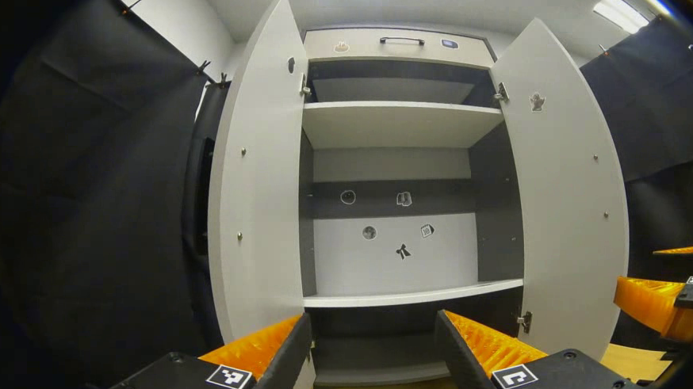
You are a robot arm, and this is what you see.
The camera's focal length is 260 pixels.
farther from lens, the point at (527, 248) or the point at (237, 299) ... the point at (527, 248)
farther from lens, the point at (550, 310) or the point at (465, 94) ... the point at (465, 94)
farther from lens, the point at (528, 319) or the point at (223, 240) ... the point at (528, 319)
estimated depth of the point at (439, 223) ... 66.9 cm
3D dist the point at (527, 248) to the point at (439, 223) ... 28.2 cm
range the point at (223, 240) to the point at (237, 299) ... 6.7 cm
